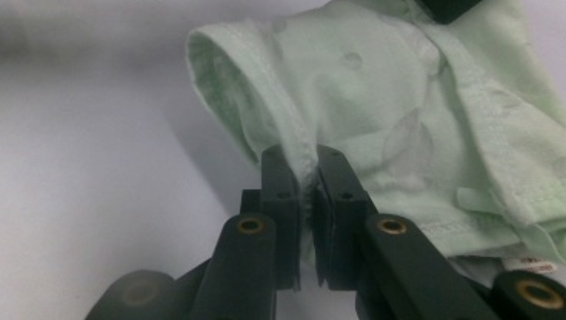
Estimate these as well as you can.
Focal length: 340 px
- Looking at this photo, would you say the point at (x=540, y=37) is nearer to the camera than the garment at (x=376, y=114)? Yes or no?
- No.
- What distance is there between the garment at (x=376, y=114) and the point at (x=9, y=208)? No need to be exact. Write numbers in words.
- Fifteen centimetres.
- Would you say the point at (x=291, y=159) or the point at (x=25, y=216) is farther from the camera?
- The point at (x=25, y=216).
